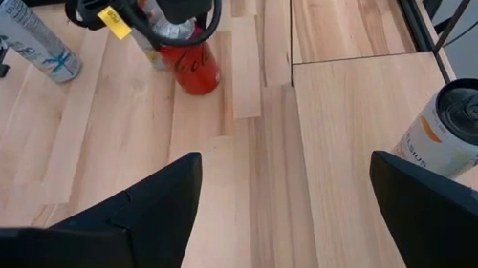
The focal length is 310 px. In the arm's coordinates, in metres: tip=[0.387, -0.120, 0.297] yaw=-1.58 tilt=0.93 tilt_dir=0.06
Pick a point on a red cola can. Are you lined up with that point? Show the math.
Red cola can: at (189, 59)
Going straight down, the gripper lands at: (293, 262)
Offset right in the picture ≈ -0.123 m
Offset up in the picture ≈ 0.232 m
Picture right, in the arm's axes = (cos(yaw), sin(yaw)) = (cos(-1.58), sin(-1.58)) = (-0.009, -1.000)
Picture up, in the arm's axes = (-sin(yaw), cos(yaw)) = (1.000, -0.009)
Move = offset right · picture right + offset up · picture up = -0.123 · (-0.009, -1.000) + 0.232 · (1.000, -0.009) = (0.233, 0.121) m
New position = tip + move = (0.387, -0.120) + (0.233, 0.121) = (0.620, 0.001) m
Length of the move = √(0.233² + 0.121²) = 0.263 m
Lined up (within 0.02 m)? 0.263 ≥ 0.02, so no
